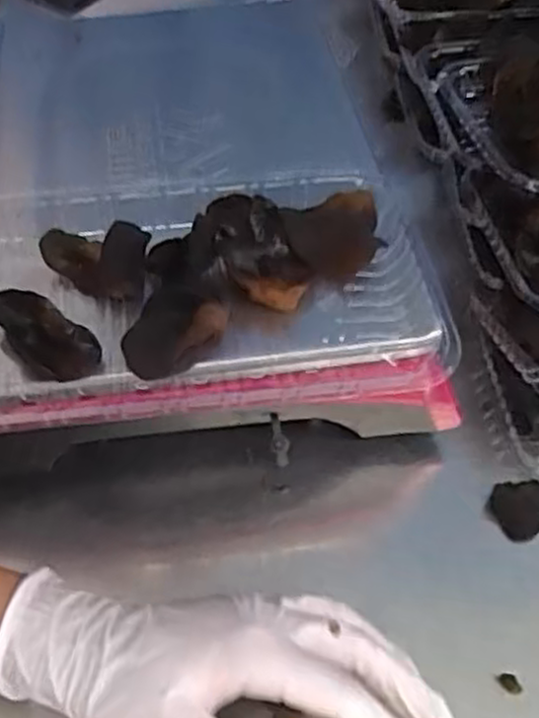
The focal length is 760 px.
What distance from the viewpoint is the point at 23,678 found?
0.310 meters

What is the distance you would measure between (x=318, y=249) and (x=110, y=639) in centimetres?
19.4

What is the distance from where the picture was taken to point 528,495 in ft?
1.336

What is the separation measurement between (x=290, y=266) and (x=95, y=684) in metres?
0.196

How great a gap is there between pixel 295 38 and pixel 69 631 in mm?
375

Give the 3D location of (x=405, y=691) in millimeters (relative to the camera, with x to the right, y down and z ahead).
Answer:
(52, 131, 321)

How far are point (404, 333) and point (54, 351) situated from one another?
0.157 meters

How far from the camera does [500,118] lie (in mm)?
470

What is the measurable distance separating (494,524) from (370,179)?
19.4 cm

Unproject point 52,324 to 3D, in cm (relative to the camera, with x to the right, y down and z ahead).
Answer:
(-9.7, -1.6, 33.0)

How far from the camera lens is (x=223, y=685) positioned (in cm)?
29.8

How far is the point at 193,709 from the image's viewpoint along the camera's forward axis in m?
0.293

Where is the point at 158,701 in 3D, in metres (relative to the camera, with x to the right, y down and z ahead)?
(-0.043, 0.127, 0.294)

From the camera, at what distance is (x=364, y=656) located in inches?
12.68

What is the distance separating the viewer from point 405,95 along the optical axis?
613 mm

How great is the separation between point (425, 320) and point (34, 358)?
17.7 centimetres

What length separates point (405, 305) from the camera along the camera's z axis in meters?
0.355

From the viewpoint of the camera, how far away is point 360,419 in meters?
0.405
